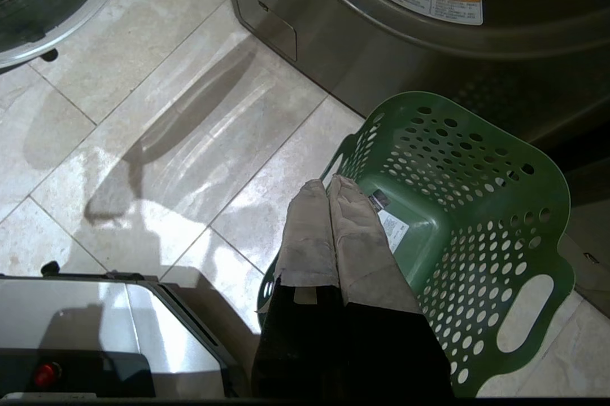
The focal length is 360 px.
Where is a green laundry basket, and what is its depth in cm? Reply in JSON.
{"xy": [473, 185], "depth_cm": 57.0}
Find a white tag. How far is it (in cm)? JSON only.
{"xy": [395, 226], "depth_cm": 74.0}
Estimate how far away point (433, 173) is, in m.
0.617
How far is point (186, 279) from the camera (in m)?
0.723
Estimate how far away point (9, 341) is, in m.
0.463
